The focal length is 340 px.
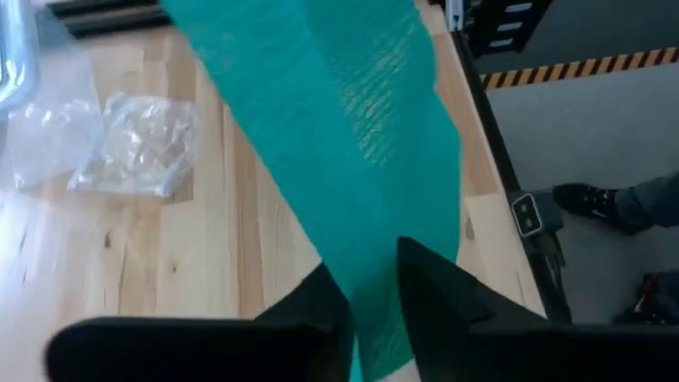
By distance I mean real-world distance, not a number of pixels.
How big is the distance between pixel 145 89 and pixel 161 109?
5.8 cm

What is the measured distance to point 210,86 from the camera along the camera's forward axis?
0.529 meters

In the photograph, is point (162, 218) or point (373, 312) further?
point (162, 218)

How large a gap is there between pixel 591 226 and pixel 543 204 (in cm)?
94.2

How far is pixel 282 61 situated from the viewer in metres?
0.090

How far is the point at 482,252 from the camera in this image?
417 mm

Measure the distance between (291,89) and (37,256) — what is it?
1.702 ft

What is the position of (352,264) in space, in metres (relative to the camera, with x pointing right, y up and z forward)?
(0.003, -0.020, 0.097)

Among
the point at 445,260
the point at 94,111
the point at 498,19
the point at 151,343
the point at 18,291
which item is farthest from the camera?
the point at 498,19

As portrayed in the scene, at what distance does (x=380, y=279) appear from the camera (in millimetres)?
103

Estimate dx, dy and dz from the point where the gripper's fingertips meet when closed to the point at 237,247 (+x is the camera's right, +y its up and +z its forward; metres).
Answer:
(-0.143, -0.049, 0.326)

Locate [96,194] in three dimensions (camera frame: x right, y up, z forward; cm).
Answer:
(-33.5, -0.1, 46.5)

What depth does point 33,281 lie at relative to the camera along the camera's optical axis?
42.2 centimetres

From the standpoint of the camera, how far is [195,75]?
21.16 inches

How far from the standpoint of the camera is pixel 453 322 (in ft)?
0.203

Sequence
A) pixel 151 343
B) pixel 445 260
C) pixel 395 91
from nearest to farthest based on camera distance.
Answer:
1. pixel 151 343
2. pixel 445 260
3. pixel 395 91

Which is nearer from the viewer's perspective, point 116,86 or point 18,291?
point 18,291

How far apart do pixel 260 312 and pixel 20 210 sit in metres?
0.360

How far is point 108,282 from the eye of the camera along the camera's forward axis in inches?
16.60

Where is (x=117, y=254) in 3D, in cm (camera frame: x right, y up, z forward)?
(-28.6, -7.7, 43.4)

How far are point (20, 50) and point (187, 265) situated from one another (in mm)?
288

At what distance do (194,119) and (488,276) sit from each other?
45.2cm

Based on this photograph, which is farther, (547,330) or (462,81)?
(462,81)

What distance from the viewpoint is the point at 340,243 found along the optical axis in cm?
9.8

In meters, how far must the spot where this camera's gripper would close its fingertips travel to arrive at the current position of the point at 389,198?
0.018

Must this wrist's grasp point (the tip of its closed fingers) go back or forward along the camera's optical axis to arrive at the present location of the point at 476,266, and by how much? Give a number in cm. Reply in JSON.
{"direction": "forward", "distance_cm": 30.1}

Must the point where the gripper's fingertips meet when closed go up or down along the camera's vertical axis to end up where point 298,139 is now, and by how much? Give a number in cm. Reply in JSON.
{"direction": "up", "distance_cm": 3.4}
